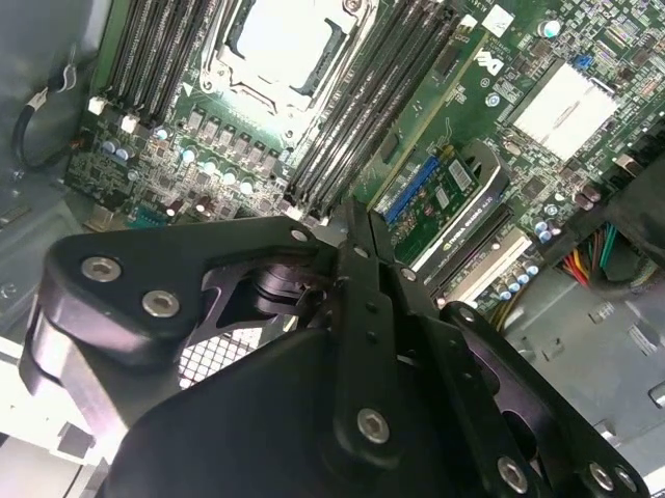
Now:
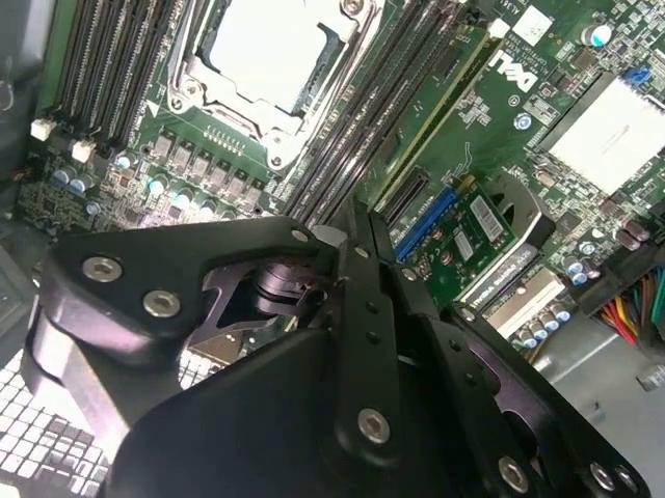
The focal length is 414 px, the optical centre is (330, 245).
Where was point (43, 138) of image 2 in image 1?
[98, 112]
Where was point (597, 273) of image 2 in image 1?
[559, 230]
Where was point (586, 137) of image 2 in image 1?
[543, 112]
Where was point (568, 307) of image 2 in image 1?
[538, 263]
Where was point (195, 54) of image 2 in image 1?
[225, 43]
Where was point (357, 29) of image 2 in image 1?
[357, 23]
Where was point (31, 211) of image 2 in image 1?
[79, 178]
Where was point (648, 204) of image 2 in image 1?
[600, 171]
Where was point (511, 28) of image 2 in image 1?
[480, 23]
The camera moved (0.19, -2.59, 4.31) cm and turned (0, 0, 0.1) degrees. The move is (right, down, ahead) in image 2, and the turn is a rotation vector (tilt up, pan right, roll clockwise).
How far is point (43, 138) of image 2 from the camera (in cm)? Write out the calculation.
Match in image 1: (98, 112)
Lens distortion: small
Corrected for the turn = (98, 112) rotated by (0, 0, -0.1) degrees = (98, 112)
Parallax in x = 98 - 43 = 55 px
Pixels from centre = 98 - 330 = -232 px
Depth = (focal length * move right - pixels from centre * move ahead) / parallax = (414 * 0.19 - (-232) * 4.31) / 55 = (78.66 - (-999.92)) / 55 = 1078.58 / 55 = 19.6 cm
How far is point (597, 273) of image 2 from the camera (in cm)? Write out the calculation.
Match in image 1: (559, 230)
Lens distortion: small
Corrected for the turn = (559, 230) rotated by (0, 0, -0.1) degrees = (559, 230)
Parallax in y = 230 - 273 = -43 px
Pixels from centre = 230 - 245 = -15 px
Depth = (focal length * move down - pixels from centre * move ahead) / parallax = (414 * (-2.59) - (-15) * 4.31) / (-43) = (-1072.26 - (-64.65)) / (-43) = -1007.61 / (-43) = 23.4 cm
